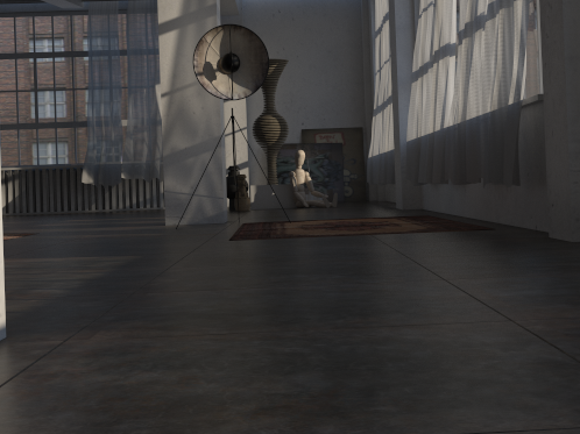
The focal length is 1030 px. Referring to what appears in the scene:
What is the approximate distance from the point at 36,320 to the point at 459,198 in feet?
23.1

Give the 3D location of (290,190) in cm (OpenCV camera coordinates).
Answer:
(1, -41, 1583)

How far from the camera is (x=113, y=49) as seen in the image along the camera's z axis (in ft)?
62.3

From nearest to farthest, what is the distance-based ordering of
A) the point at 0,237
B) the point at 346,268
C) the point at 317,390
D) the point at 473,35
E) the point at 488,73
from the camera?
the point at 317,390
the point at 0,237
the point at 346,268
the point at 488,73
the point at 473,35

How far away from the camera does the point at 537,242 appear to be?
5.45 metres

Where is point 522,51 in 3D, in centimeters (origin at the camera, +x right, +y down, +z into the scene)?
(146, -104, 636)

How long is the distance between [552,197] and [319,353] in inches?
150

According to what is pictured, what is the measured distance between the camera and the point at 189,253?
19.1 ft

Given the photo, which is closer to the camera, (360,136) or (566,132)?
(566,132)

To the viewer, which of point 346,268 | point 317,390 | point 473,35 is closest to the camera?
point 317,390

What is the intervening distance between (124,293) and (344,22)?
16084 mm

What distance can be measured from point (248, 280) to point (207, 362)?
5.88ft

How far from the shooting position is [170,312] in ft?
10.0

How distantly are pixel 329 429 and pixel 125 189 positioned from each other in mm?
17721

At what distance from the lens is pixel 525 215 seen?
22.8 ft

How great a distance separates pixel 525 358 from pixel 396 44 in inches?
421

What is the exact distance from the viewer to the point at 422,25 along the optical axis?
11286mm

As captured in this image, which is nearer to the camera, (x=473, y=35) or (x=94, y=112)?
(x=473, y=35)

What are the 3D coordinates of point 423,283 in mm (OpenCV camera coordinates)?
(464, 230, 3574)

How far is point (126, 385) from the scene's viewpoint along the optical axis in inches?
76.7

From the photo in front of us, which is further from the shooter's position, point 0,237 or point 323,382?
point 0,237

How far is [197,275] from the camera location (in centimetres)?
432

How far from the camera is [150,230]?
915 cm
